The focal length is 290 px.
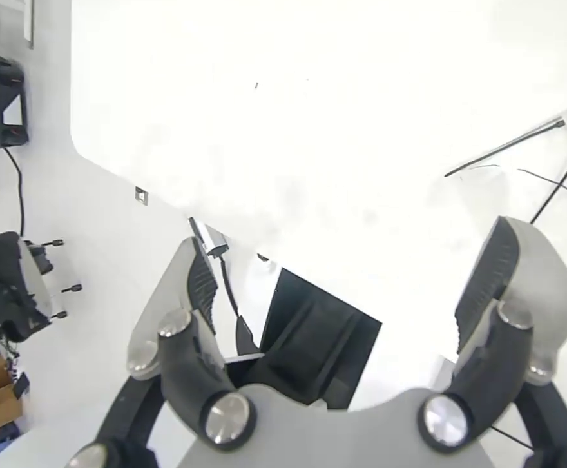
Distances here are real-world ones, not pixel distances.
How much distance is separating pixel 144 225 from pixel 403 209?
188.8 cm

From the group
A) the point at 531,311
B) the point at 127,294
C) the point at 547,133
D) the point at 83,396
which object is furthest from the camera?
the point at 83,396

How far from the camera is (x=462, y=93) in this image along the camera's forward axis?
21.9 cm

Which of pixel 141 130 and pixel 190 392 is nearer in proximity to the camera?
pixel 190 392

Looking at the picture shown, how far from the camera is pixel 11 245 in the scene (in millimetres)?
208

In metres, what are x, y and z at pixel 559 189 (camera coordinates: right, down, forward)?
(0.220, -0.035, 0.188)

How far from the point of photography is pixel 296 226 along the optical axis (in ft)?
1.189

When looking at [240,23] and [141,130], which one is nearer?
[240,23]

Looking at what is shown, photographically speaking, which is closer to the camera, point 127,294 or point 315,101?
point 315,101

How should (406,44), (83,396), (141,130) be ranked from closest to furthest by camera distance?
(406,44)
(141,130)
(83,396)

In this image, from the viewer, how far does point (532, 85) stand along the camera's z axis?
186 millimetres

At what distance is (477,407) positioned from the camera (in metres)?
0.056

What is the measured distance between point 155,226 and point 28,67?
1.737 meters

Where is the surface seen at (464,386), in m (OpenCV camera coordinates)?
(0.041, 0.034, 0.059)

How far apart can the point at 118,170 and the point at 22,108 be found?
2808 millimetres

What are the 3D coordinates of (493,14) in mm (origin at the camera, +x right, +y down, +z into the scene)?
(169, -179, 193)

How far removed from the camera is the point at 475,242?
0.773ft

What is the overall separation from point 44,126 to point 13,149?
2.235 feet

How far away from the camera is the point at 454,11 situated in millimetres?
210

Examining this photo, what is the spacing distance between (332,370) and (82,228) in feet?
7.662

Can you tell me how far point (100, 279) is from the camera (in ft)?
7.895

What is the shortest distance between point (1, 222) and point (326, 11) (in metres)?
4.092

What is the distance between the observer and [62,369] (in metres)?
3.065
